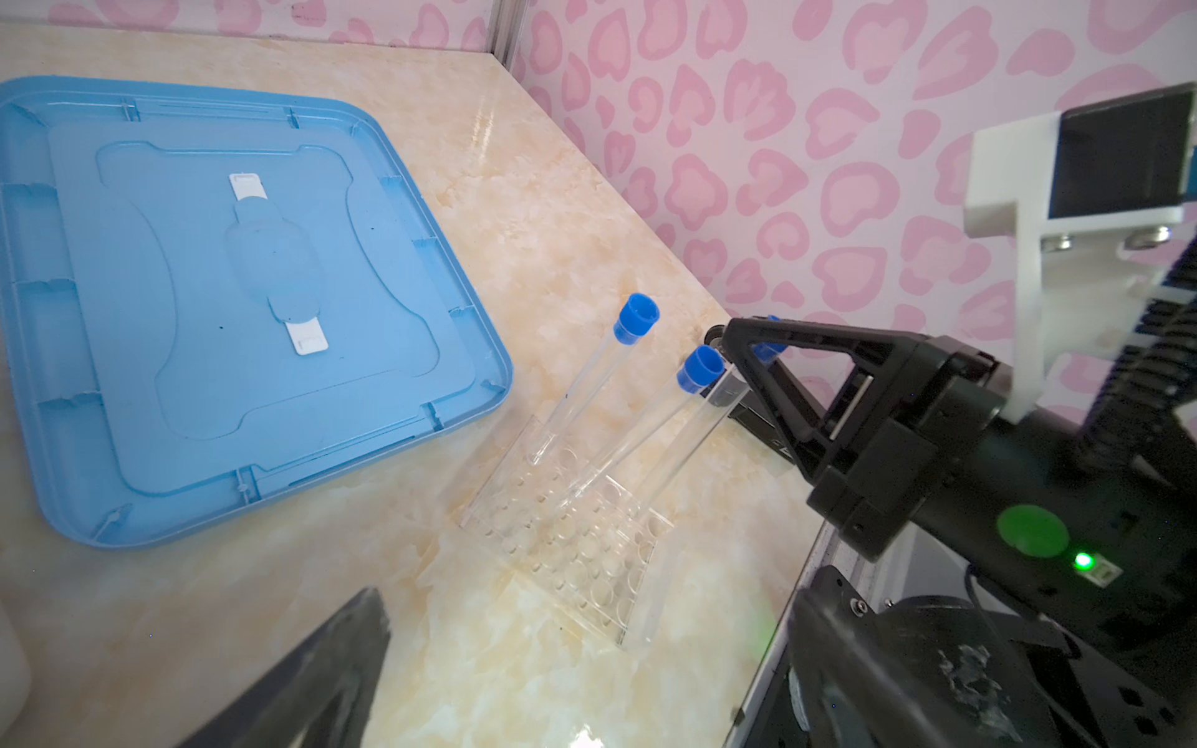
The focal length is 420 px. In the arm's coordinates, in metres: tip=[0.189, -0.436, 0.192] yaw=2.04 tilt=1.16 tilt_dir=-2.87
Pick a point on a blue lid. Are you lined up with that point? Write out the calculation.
Blue lid: pixel (251, 333)
Spot straight below the gripper: (441, 674)
Error right in the picture ~ -0.153 m
Error up in the picture ~ 0.169 m
Picture right, in the arm's axes = (cos(yaw), sin(yaw)) = (cos(2.04), sin(2.04)) = (-0.452, 0.892)
Picture up, in the arm's axes = (-sin(yaw), cos(yaw)) = (-0.892, -0.452)
Move = error right * picture right + error up * picture up = -0.153 * (-0.452, 0.892) + 0.169 * (-0.892, -0.452) = (-0.082, -0.213) m
New position = tip + move = (0.189, -0.436) + (-0.082, -0.213) = (0.107, -0.649) m
Length of the move = sqrt((-0.082)**2 + (-0.213)**2) = 0.228 m
Lined up (within 0.02 m)? 0.228 >= 0.02, so no
